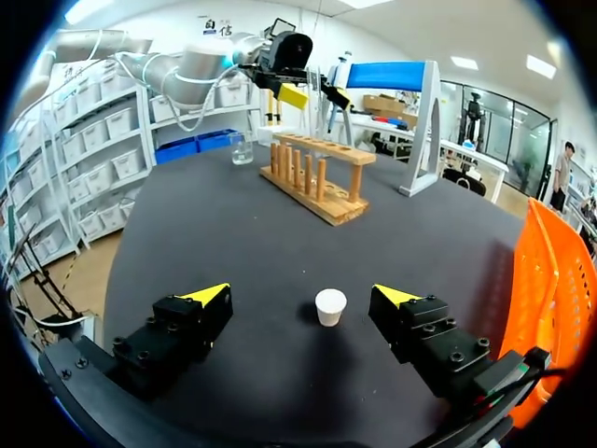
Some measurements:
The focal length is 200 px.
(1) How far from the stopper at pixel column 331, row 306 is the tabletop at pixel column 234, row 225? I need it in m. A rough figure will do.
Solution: 0.18
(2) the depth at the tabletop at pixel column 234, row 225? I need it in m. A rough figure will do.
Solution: 0.25
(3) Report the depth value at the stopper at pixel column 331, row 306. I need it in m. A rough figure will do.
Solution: 0.12
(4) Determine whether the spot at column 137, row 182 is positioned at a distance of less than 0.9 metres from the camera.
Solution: no
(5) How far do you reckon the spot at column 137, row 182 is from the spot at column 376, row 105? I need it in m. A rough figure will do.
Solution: 3.60
